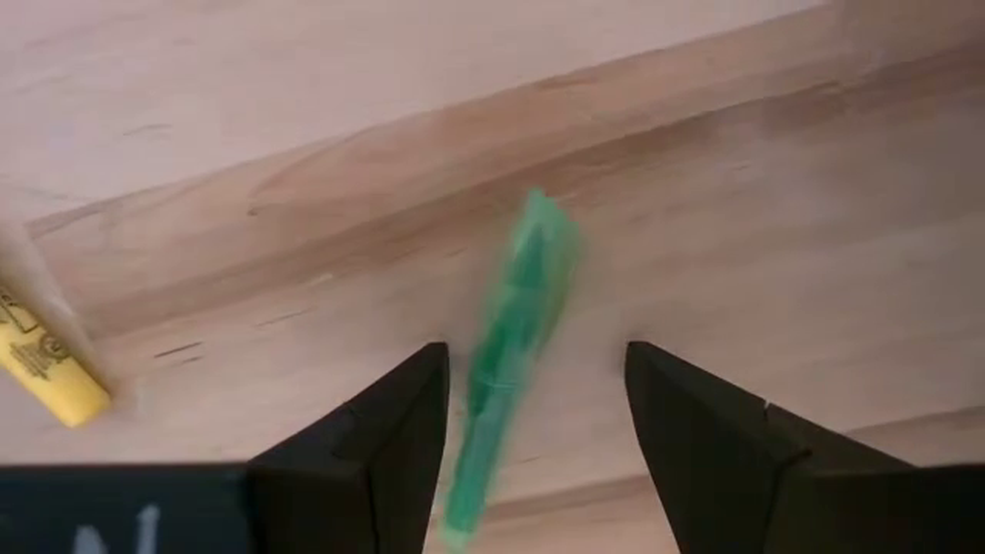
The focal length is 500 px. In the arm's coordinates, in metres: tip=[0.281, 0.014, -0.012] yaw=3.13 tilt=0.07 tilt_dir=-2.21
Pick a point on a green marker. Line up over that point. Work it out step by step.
Green marker: pixel (508, 354)
Going straight down, the gripper lands at: (541, 363)
Offset right in the picture ≈ -0.007 m
Offset up in the picture ≈ 0.002 m
Picture right, in the arm's axes = (cos(yaw), sin(yaw)) = (cos(3.13), sin(3.13)) = (-1.000, 0.012)
Picture up, in the arm's axes = (-sin(yaw), cos(yaw)) = (-0.012, -1.000)
Move = offset right * picture right + offset up * picture up = -0.007 * (-1.000, 0.012) + 0.002 * (-0.012, -1.000) = (0.007, -0.002) m
New position = tip + move = (0.281, 0.014) + (0.007, -0.002) = (0.288, 0.012) m
Distance to move = sqrt(0.007^2 + (-0.002)^2) = 0.007 m
Lined up before the move (within 0.02 m)? 0.007 < 0.02, so yes
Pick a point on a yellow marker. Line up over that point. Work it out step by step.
Yellow marker: pixel (46, 362)
Going straight down, the gripper lands at: (541, 363)
Offset right in the picture ≈ -0.107 m
Offset up in the picture ≈ 0.003 m
Picture right, in the arm's axes = (cos(yaw), sin(yaw)) = (cos(3.13), sin(3.13)) = (-1.000, 0.012)
Picture up, in the arm's axes = (-sin(yaw), cos(yaw)) = (-0.012, -1.000)
Move = offset right * picture right + offset up * picture up = -0.107 * (-1.000, 0.012) + 0.003 * (-0.012, -1.000) = (0.107, -0.004) m
New position = tip + move = (0.281, 0.014) + (0.107, -0.004) = (0.388, 0.010) m
Distance to move = sqrt(0.107^2 + (-0.004)^2) = 0.107 m
Lined up before the move (within 0.02 m)? 0.107 >= 0.02, so no
